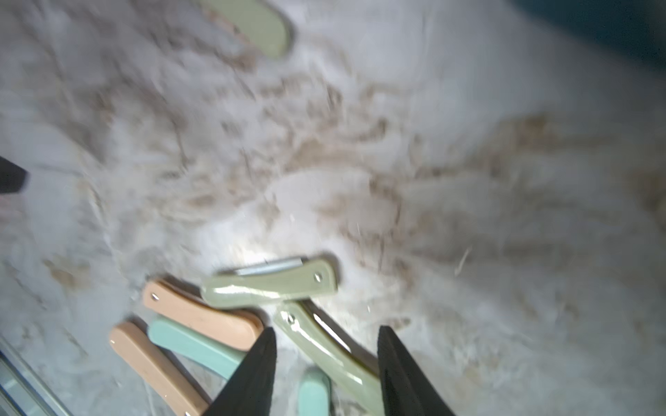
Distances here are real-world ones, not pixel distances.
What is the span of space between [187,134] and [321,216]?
11.7cm

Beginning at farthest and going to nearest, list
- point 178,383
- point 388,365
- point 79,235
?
point 79,235
point 178,383
point 388,365

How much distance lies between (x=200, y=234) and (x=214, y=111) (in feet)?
0.281

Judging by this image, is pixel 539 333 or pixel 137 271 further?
pixel 137 271

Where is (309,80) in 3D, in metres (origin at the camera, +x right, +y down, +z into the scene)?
(-0.012, -0.077, 0.153)

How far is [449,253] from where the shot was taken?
141 millimetres

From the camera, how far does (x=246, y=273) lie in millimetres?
169

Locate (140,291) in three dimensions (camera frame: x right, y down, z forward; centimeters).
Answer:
(-15.3, 6.5, 19.1)

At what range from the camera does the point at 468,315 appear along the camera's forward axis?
140 mm

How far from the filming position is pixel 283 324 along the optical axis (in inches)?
6.19

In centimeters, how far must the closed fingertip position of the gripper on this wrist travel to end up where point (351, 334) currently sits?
6.8

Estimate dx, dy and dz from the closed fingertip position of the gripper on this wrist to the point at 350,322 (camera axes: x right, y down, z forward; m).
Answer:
(0.015, 0.021, 0.060)

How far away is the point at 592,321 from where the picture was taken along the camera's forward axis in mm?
127

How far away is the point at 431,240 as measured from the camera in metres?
0.142

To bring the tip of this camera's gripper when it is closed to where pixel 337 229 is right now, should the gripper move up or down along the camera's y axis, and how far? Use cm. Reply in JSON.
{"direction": "up", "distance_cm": 3.7}

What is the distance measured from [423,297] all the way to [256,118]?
0.511 feet

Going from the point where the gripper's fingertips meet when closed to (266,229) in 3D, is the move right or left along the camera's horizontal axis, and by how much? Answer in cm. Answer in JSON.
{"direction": "left", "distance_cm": 4.4}

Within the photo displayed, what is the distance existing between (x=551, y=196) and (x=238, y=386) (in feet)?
0.555

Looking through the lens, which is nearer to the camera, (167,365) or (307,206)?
(307,206)

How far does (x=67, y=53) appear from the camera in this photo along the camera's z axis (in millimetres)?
195

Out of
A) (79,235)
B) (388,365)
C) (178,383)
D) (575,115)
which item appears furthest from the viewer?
(79,235)

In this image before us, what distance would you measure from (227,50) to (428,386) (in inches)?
8.06

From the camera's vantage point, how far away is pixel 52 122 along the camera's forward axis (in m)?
0.202

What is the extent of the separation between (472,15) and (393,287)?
0.508 ft

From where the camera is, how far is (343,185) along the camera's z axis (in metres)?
0.152

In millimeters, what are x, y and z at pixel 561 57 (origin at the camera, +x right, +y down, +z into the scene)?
(125, -74, 124)

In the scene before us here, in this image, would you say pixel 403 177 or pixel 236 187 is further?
pixel 236 187
